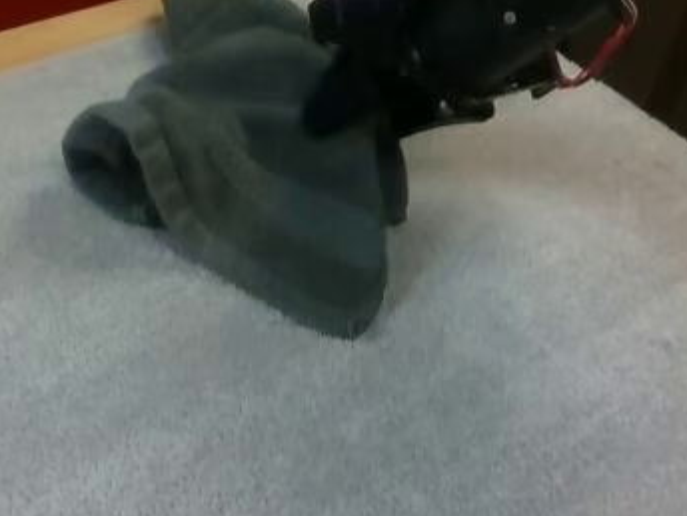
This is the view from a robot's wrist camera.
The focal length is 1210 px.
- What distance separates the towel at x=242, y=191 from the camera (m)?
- approx. 0.560 metres
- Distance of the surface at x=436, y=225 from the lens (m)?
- approx. 0.629 metres
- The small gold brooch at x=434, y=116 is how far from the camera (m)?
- I can't find the small gold brooch in this picture.
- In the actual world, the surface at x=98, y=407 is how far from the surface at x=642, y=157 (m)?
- approx. 0.368 metres
